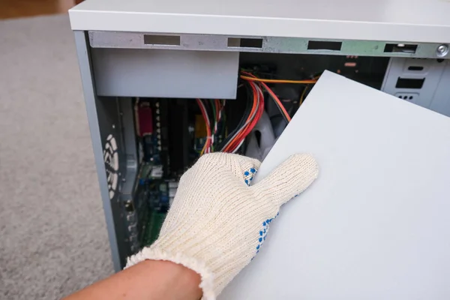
Please report the distance between the lens and the black cable @ (x=242, y=119).
A. 64.5 centimetres
B. 120.2 centimetres
Answer: A. 64.5 centimetres
What distance separates the red wire @ (x=251, y=123) from the yellow wire @ (x=278, y=80)?
A. 3.7 centimetres
B. 8.6 centimetres
C. 5.7 centimetres
D. 13.0 centimetres
Answer: C. 5.7 centimetres
